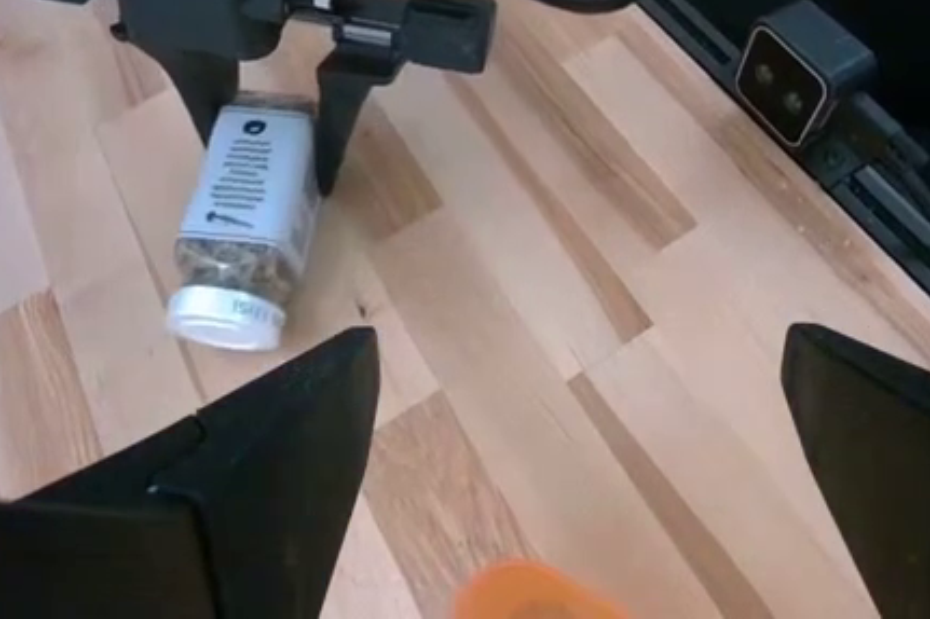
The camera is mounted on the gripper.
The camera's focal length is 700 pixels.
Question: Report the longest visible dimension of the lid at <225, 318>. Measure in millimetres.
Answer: Approximately 43 millimetres.

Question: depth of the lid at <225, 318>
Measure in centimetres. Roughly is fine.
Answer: It's about 27 centimetres away.

